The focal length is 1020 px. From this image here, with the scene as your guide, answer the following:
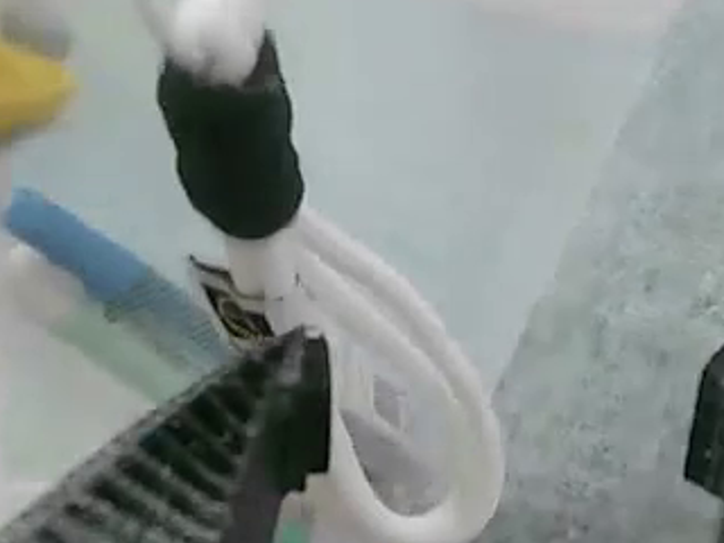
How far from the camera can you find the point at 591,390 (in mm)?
319

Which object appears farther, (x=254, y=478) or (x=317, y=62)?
(x=317, y=62)

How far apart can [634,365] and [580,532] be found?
0.186ft

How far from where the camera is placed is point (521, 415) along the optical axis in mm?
319

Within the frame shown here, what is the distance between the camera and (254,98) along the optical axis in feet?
0.425

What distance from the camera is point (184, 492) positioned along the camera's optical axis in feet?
0.335

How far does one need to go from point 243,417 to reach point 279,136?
40 millimetres

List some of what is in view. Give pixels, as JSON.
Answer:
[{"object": "upright pouch", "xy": [455, 57]}]

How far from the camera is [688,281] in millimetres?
336

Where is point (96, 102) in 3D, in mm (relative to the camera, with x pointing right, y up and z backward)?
(-42, 27, -161)

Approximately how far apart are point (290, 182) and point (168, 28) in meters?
0.031

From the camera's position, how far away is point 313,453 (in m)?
0.126

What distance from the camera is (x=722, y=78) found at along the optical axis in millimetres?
385

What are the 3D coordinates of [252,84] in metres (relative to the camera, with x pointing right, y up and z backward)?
(-0.014, 0.024, -0.129)

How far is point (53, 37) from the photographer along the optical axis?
15.0cm
